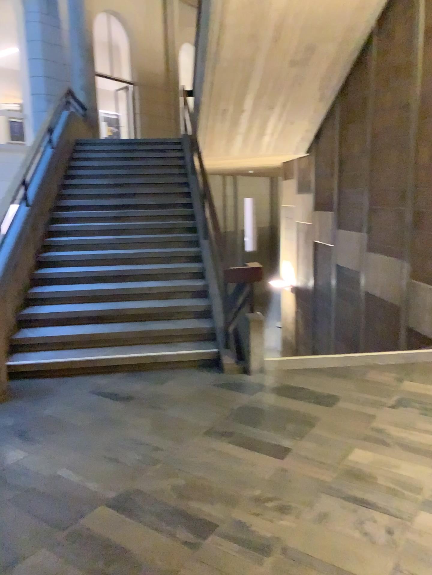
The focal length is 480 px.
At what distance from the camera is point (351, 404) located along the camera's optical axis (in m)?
3.50

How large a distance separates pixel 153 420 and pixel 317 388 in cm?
133

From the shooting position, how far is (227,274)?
13.7ft

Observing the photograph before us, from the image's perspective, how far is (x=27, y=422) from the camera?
3346 millimetres

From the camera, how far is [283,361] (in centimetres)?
449

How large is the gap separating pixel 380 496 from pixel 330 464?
0.34 m

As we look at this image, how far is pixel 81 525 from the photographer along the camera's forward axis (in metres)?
2.27

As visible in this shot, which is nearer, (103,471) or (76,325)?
(103,471)

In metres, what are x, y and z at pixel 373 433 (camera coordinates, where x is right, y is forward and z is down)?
(1.01, 3.06, 0.98)

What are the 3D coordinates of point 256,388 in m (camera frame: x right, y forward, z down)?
(0.33, 3.86, 0.87)

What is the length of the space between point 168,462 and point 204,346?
183cm

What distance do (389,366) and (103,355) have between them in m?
2.57

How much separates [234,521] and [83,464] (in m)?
1.00

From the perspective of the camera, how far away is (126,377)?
4.16 metres

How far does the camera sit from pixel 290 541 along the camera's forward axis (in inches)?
84.2

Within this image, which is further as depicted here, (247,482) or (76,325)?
(76,325)

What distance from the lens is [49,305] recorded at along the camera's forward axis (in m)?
4.91

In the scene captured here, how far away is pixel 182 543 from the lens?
2152 mm

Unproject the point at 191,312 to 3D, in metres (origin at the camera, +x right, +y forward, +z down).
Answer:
(-0.25, 4.96, 0.32)

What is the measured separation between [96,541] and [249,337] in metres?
2.29
